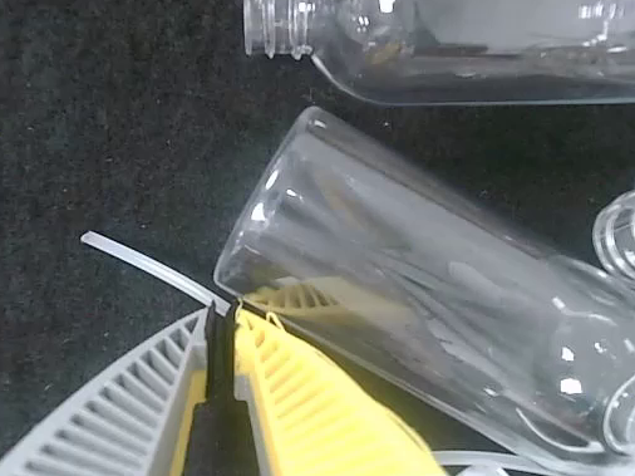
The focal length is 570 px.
**Question:** How far into the scene is the thin dip tube @ (148, 266), counting from the camera?
A) 20.7 cm
B) 14.1 cm
**Answer:** B

**Question:** I want to know how far point (129, 417) is from the camera.
A) 9.3 cm
B) 2.0 cm
C) 4.3 cm
D) 0.9 cm
**Answer:** A

**Question:** What depth would a depth sensor at the camera report for point (619, 162)?
A) 15.8 cm
B) 8.8 cm
C) 4.9 cm
D) 2.7 cm
**Answer:** A

**Question:** What is the distance between the camera and point (601, 147)?
A) 15.8 cm
B) 26.0 cm
**Answer:** A

**Question:** What's the z-distance of point (108, 126) from the camera?
A) 10.1 cm
B) 14.4 cm
**Answer:** B

